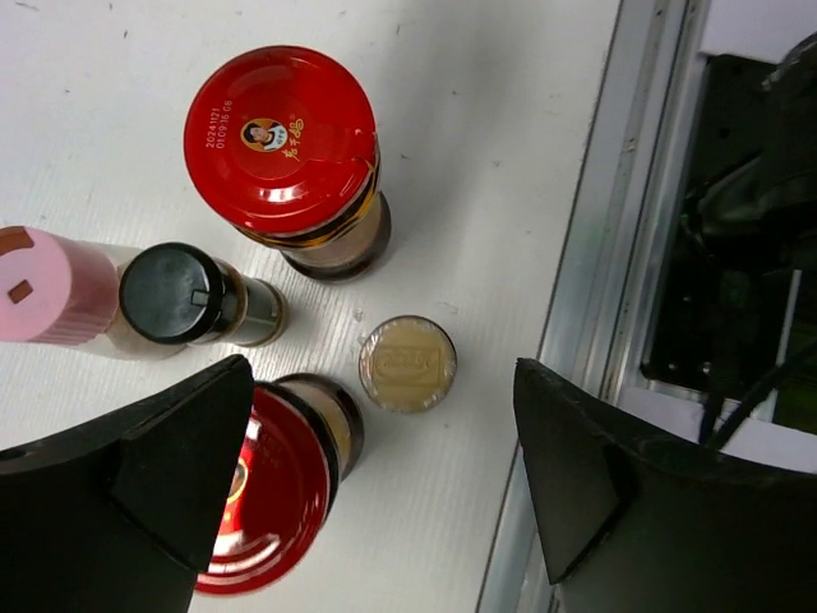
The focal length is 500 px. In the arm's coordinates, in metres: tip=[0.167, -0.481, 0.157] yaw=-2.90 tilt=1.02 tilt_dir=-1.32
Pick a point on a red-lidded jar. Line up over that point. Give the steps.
Red-lidded jar: at (282, 153)
Where the gripper would land: (380, 367)
Offset right in the image ≈ -0.033 m
Offset up in the image ≈ 0.070 m
Image right, in the arm's axes = (cos(yaw), sin(yaw)) = (cos(-2.90), sin(-2.90)) = (-0.971, -0.239)
Image up, in the arm's axes = (-sin(yaw), cos(yaw)) = (0.239, -0.971)
Move = offset right * image right + offset up * image up = -0.033 * (-0.971, -0.239) + 0.070 * (0.239, -0.971) = (0.049, -0.060) m
New position = tip + move = (0.167, -0.481) + (0.049, -0.060) = (0.216, -0.541) m
Distance to move = sqrt(0.049^2 + (-0.060)^2) = 0.077 m
Lined up before the move (within 0.02 m)? 0.077 >= 0.02, so no
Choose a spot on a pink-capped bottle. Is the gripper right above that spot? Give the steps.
Pink-capped bottle: at (58, 281)
Where the gripper would land: (380, 367)
Offset right in the image ≈ -0.128 m
Offset up in the image ≈ 0.033 m
Image right, in the arm's axes = (cos(yaw), sin(yaw)) = (cos(-2.90), sin(-2.90)) = (-0.971, -0.239)
Image up, in the arm's axes = (-sin(yaw), cos(yaw)) = (0.239, -0.971)
Move = offset right * image right + offset up * image up = -0.128 * (-0.971, -0.239) + 0.033 * (0.239, -0.971) = (0.132, -0.001) m
New position = tip + move = (0.167, -0.481) + (0.132, -0.001) = (0.299, -0.482) m
Distance to move = sqrt(0.132^2 + (-0.001)^2) = 0.132 m
Lined up (within 0.02 m)? 0.132 >= 0.02, so no
